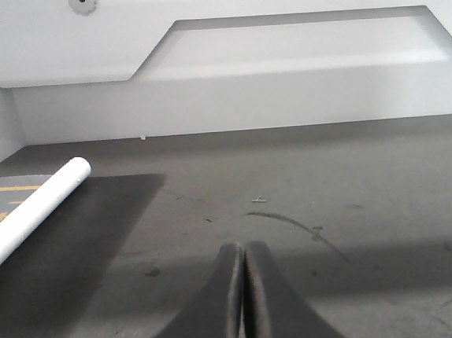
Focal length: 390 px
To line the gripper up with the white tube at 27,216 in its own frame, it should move 9.8 inches left and 5.8 inches down.
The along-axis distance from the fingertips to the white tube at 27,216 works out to 12.3 inches.
